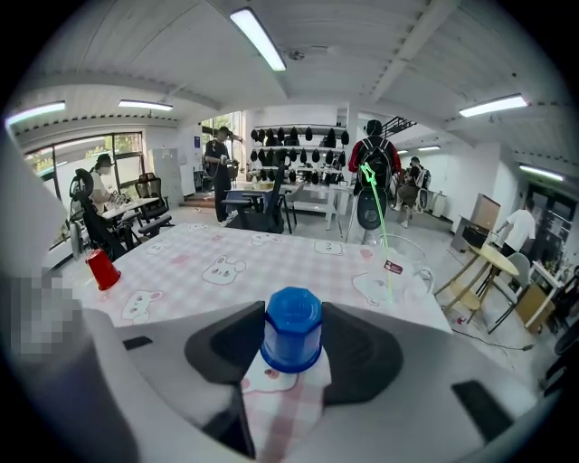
Along the camera's viewing axis, the spot at [252, 220] is 1.46 m out.
Measured from the camera, the spot at [180, 212] is 3.13 m away.
Measured point to point, the spot at [271, 139] and the spot at [252, 220] are 2.12 m apart.
